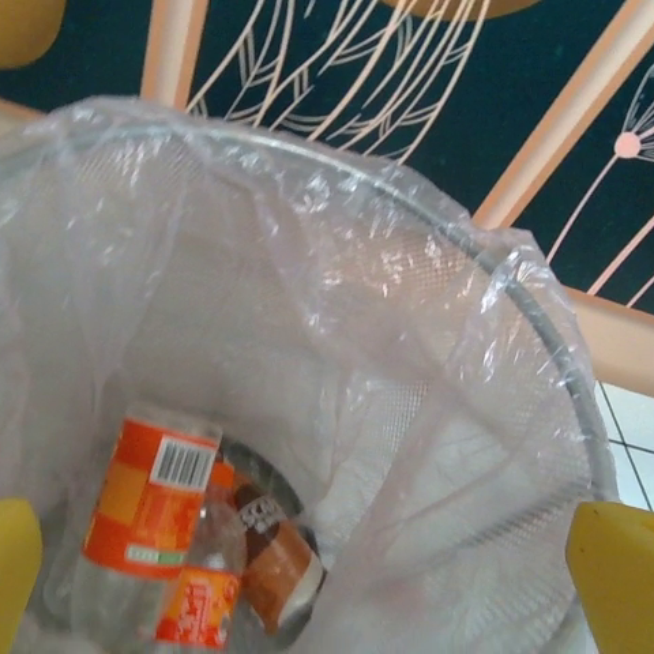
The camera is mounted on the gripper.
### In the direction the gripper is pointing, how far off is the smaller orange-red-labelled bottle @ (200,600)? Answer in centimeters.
14.2 cm

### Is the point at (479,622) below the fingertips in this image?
yep

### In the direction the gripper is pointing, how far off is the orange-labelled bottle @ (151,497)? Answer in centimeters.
14.4 cm

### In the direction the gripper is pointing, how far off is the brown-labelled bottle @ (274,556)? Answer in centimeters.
19.0 cm

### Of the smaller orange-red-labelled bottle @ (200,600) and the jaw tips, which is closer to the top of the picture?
the jaw tips

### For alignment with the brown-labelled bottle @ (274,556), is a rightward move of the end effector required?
nope

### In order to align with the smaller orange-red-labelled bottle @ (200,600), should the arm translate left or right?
left

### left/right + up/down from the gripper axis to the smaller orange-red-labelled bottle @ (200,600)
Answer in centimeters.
left: 5.8 cm and down: 20.9 cm

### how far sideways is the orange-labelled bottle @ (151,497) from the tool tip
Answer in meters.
left: 0.077 m

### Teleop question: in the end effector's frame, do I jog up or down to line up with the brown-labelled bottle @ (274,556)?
down

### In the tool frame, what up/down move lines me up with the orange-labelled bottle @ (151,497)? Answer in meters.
down: 0.131 m

